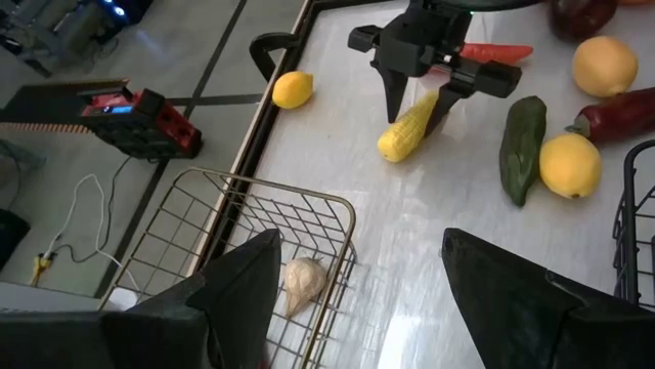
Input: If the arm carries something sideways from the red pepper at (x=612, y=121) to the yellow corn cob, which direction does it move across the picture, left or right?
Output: left
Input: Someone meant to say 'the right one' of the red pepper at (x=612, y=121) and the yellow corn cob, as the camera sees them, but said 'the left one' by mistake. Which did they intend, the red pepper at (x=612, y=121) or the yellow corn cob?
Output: the red pepper
